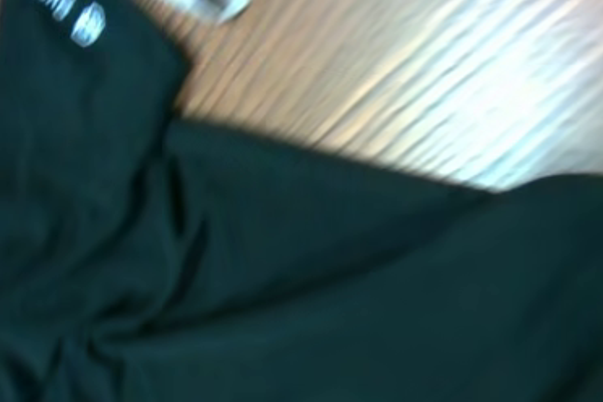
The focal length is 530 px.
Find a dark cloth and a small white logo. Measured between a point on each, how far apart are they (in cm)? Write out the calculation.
Dark cloth: pixel (187, 269), depth ≈ 34.0 cm
Small white logo: pixel (89, 25), depth ≈ 32.5 cm
Gap in the image plane ≈ 16.3 cm
Depth gap = 34.0 - 32.5 = 1.5 cm
Straight-line distance = √(gap in the image plane² + depth gap²) = √(16.3² + 1.5²) = 16.4 cm
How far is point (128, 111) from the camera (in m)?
0.328
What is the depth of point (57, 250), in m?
0.383
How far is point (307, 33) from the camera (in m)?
0.274
